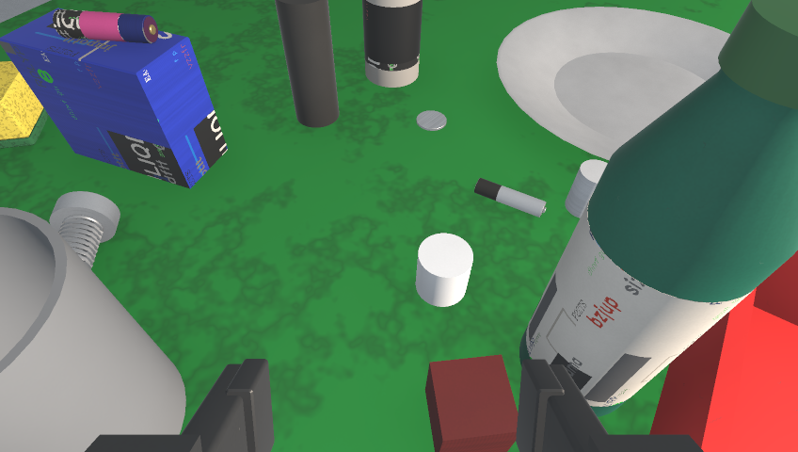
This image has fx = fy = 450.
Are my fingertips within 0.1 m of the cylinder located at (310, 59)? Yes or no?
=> no
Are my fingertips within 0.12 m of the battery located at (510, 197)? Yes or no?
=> no
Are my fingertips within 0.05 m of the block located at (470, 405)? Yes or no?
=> no
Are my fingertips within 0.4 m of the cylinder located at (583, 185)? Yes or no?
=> yes
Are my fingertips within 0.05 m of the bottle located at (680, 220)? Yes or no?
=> no
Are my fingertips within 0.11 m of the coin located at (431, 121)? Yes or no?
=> no
